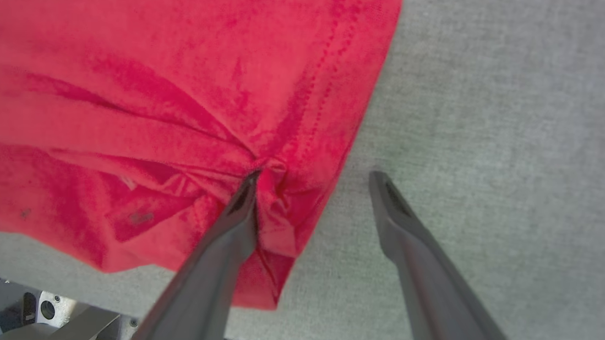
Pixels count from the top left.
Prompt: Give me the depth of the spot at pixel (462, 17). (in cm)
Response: 8.8 cm

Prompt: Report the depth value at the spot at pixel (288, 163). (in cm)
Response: 10.0 cm

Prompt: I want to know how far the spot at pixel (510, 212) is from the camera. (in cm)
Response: 10.0 cm

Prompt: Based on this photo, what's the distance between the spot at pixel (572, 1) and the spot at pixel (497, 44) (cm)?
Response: 3.1 cm

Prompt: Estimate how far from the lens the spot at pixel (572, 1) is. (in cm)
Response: 8.5 cm

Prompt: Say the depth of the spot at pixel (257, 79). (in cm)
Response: 9.7 cm

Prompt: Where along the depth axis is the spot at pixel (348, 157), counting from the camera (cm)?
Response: 10.1 cm

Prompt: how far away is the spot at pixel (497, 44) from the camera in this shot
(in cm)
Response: 8.9 cm

